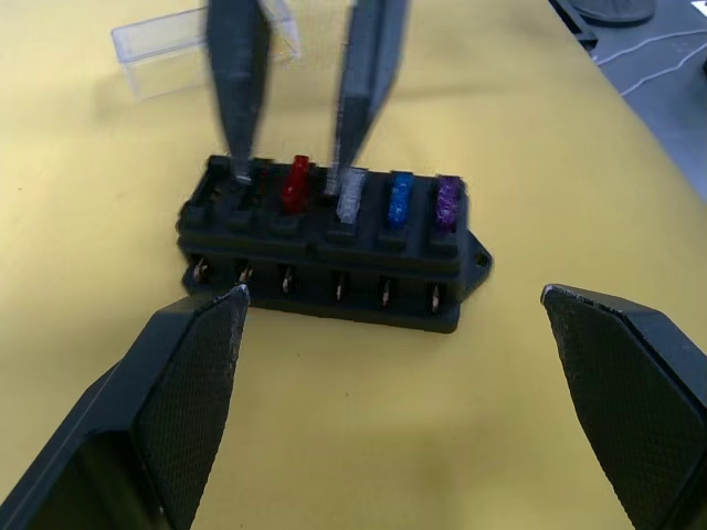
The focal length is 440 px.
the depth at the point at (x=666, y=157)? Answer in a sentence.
From the lens, the point at (x=666, y=157) is about 20.3 centimetres away.
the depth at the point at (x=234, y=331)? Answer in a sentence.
From the lens, the point at (x=234, y=331) is about 9.4 centimetres away.
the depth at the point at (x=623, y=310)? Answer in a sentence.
From the lens, the point at (x=623, y=310) is about 7.5 centimetres away.
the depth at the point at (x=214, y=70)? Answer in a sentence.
From the lens, the point at (x=214, y=70) is about 12.9 centimetres away.
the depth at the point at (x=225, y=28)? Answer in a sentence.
From the lens, the point at (x=225, y=28) is about 12.8 centimetres away.
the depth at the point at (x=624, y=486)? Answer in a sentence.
From the lens, the point at (x=624, y=486) is about 7.2 centimetres away.
